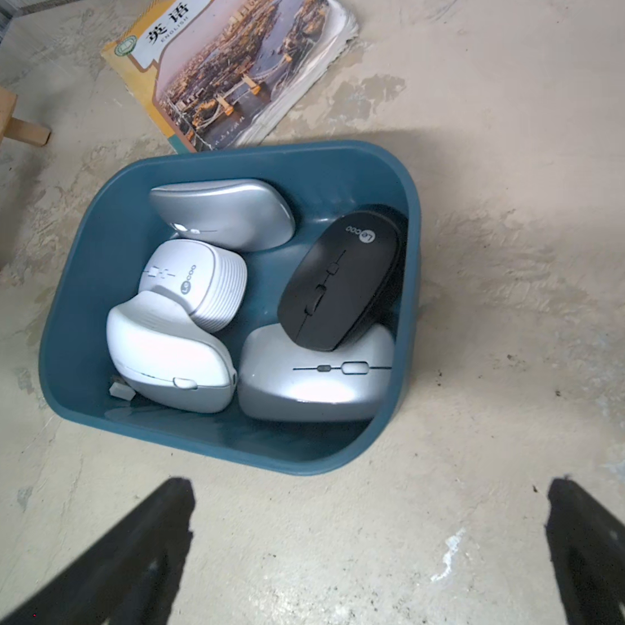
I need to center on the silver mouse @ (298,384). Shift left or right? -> left
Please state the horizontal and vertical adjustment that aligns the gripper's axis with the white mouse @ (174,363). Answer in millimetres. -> 125 mm to the left, 60 mm down
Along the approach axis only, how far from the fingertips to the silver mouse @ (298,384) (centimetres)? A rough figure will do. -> 11 cm
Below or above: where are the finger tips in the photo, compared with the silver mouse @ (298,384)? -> below
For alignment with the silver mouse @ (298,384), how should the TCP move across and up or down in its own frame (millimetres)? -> 43 mm to the left, 60 mm down
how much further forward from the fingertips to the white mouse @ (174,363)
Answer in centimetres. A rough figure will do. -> 13 cm
